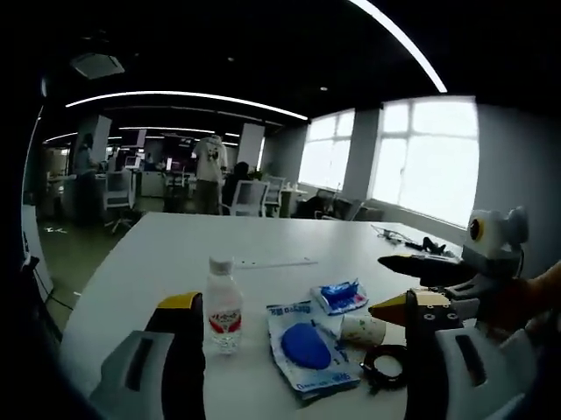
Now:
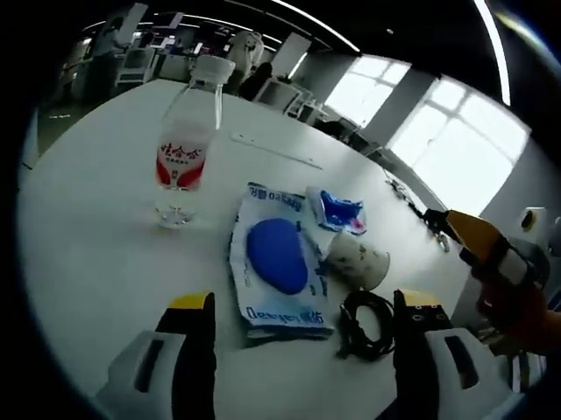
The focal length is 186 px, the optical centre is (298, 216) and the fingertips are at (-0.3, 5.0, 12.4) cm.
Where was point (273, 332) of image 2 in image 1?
[318, 392]
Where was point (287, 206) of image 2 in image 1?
[299, 312]
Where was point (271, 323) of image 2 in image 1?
[315, 388]
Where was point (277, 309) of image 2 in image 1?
[316, 380]
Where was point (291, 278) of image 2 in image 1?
[320, 359]
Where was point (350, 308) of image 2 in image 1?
[368, 362]
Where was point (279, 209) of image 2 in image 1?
[295, 317]
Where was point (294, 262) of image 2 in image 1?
[318, 348]
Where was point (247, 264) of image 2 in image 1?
[287, 361]
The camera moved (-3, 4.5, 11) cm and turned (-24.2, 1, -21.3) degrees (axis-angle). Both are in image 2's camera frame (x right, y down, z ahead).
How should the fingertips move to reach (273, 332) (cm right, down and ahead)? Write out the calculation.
In image 1: (318, 392)
Lens distortion: too large to triangulate
Estimated depth ≈ 13.8 cm
Right of the camera ≈ -2.1 cm
Down from the camera ≈ 10.1 cm
From the fingertips = (right, down, depth) - fingertips = (-2.1, 10.1, 13.8) - (-0.3, 5.0, 12.4) = (-1.8, 5.1, 1.4) cm
Between the fingers? no
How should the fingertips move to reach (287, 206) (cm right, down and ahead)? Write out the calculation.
In image 1: (299, 312)
Lens distortion: too large to triangulate
Estimated depth ≈ 29.0 cm
Right of the camera = (x - centre x) · depth / focal length = (287 - 298) · 29.0 / 186 = -1.7 cm
Down from the camera = (y - centre y) · depth / focal length = (206 - 216) · 29.0 / 186 = -1.6 cm
From the fingertips = (right, down, depth) - fingertips = (-1.7, -1.6, 29.0) - (-0.3, 5.0, 12.4) = (-1.4, -6.6, 16.6) cm
Between the fingers? no
